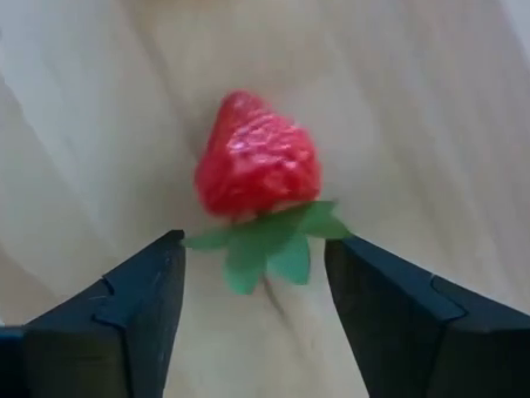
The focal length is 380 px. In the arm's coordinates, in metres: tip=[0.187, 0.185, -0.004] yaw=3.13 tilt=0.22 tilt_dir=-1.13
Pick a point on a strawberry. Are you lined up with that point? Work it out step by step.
Strawberry: pixel (257, 171)
Going straight down, the gripper lands at: (264, 245)
Error right in the image ≈ -0.002 m
Error up in the image ≈ 0.024 m
Image right, in the arm's axes = (cos(yaw), sin(yaw)) = (cos(3.13), sin(3.13)) = (-1.000, 0.012)
Image up, in the arm's axes = (-sin(yaw), cos(yaw)) = (-0.012, -1.000)
Move = error right × image right + error up × image up = -0.002 × (-1.000, 0.012) + 0.024 × (-0.012, -1.000) = (0.002, -0.024) m
Target = tip + move = (0.187, 0.185) + (0.002, -0.024) = (0.189, 0.161) m
Length of the move = √(0.002² + (-0.024)²) = 0.024 m
Lined up (within 0.02 m)? 0.024 ≥ 0.02, so no
